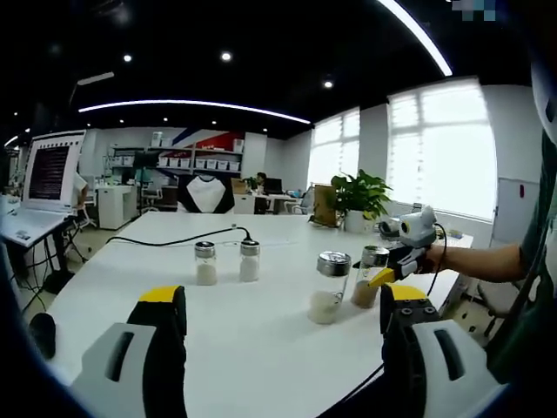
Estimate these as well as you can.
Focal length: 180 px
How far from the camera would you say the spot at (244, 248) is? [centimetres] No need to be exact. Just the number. 38
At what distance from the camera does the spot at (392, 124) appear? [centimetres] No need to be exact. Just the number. 228
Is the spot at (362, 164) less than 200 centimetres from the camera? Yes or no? no
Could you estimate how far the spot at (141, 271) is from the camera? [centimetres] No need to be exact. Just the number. 32
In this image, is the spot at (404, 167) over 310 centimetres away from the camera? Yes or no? no
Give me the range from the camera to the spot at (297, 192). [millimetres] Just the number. 3700
